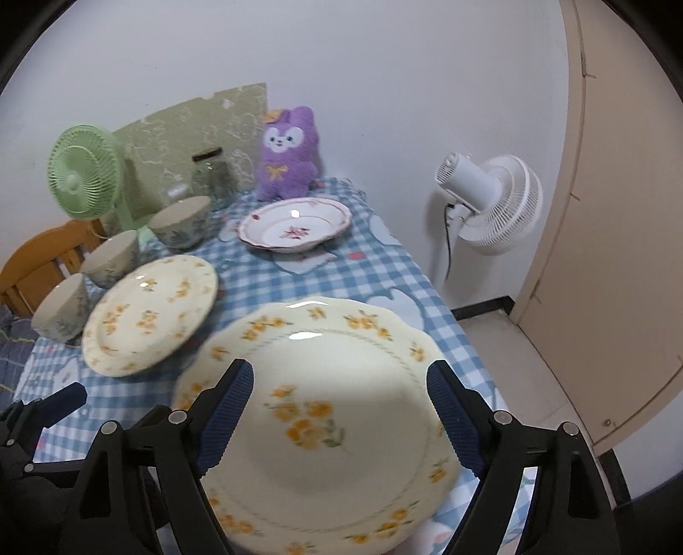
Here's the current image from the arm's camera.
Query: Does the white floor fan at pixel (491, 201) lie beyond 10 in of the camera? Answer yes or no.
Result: Yes.
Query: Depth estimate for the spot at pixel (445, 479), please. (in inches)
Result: 4.5 in.
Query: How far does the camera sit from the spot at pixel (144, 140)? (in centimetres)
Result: 43.5 cm.
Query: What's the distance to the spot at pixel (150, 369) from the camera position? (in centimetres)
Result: 22.0 cm.
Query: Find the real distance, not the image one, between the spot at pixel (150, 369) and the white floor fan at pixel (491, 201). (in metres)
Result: 0.717 m.
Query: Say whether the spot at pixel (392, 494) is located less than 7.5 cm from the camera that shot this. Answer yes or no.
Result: No.
